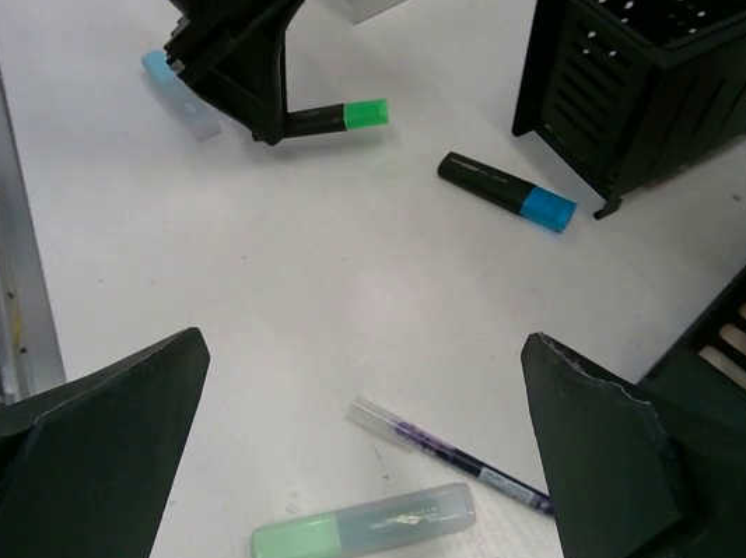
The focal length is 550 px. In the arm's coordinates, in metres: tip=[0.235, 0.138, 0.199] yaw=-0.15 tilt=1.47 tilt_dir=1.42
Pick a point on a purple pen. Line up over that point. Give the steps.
Purple pen: pixel (449, 455)
Where the gripper would land: (382, 497)
Gap right in the image: about 0.038 m
Gap up in the image: about 0.023 m
Image right, in the arm's axes = (cos(yaw), sin(yaw)) = (cos(-0.15), sin(-0.15)) = (0.989, -0.149)
Image up, in the arm's axes = (-sin(yaw), cos(yaw)) = (0.149, 0.989)
Move = gap right * image right + gap up * image up = 0.038 * (0.989, -0.149) + 0.023 * (0.149, 0.989) = (0.041, 0.017) m
Goal = tip + move = (0.235, 0.138) + (0.041, 0.017) = (0.276, 0.155) m
Distance to move = sqrt(0.041^2 + 0.017^2) = 0.044 m
Already lined up (within 0.02 m)? 0.044 >= 0.02, so no
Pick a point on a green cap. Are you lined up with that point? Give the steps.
Green cap: pixel (370, 112)
Where the gripper would land: (382, 497)
Gap right in the image: about -0.010 m
Gap up in the image: about 0.262 m
Image right, in the arm's axes = (cos(yaw), sin(yaw)) = (cos(-0.15), sin(-0.15)) = (0.989, -0.149)
Image up, in the arm's axes = (-sin(yaw), cos(yaw)) = (0.149, 0.989)
Move = gap right * image right + gap up * image up = -0.010 * (0.989, -0.149) + 0.262 * (0.149, 0.989) = (0.029, 0.261) m
Goal = tip + move = (0.235, 0.138) + (0.029, 0.261) = (0.264, 0.399) m
Distance to move = sqrt(0.029^2 + 0.261^2) = 0.263 m
Lined up (within 0.02 m)? 0.263 >= 0.02, so no
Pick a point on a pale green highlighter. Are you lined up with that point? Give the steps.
Pale green highlighter: pixel (363, 527)
Where the gripper would land: (382, 497)
Gap right in the image: about -0.009 m
Gap up in the image: about -0.018 m
Image right, in the arm's axes = (cos(yaw), sin(yaw)) = (cos(-0.15), sin(-0.15)) = (0.989, -0.149)
Image up, in the arm's axes = (-sin(yaw), cos(yaw)) = (0.149, 0.989)
Move = gap right * image right + gap up * image up = -0.009 * (0.989, -0.149) + (-0.018) * (0.149, 0.989) = (-0.012, -0.016) m
Goal = tip + move = (0.235, 0.138) + (-0.012, -0.016) = (0.223, 0.122) m
Distance to move = sqrt((-0.012)^2 + (-0.016)^2) = 0.02000 m
Lined up (within 0.02 m)? 0.02000 >= 0.02, so no
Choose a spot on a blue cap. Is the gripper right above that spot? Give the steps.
Blue cap: pixel (547, 209)
Where the gripper would land: (382, 497)
Gap right in the image: about 0.116 m
Gap up in the image: about 0.191 m
Image right, in the arm's axes = (cos(yaw), sin(yaw)) = (cos(-0.15), sin(-0.15)) = (0.989, -0.149)
Image up, in the arm's axes = (-sin(yaw), cos(yaw)) = (0.149, 0.989)
Move = gap right * image right + gap up * image up = 0.116 * (0.989, -0.149) + 0.191 * (0.149, 0.989) = (0.143, 0.172) m
Goal = tip + move = (0.235, 0.138) + (0.143, 0.172) = (0.378, 0.310) m
Distance to move = sqrt(0.143^2 + 0.172^2) = 0.224 m
Lined up (within 0.02 m)? 0.224 >= 0.02, so no
